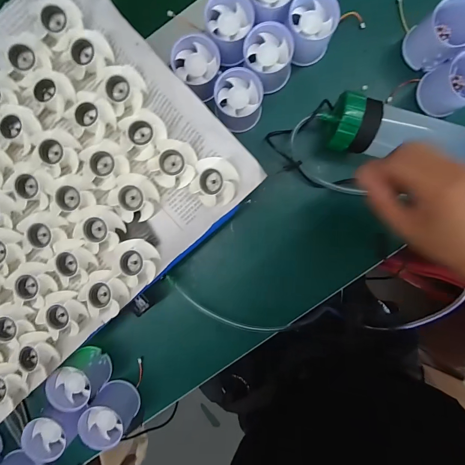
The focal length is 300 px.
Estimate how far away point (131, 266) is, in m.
0.272
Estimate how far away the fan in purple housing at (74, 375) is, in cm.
36.2
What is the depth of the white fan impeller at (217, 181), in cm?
27.0
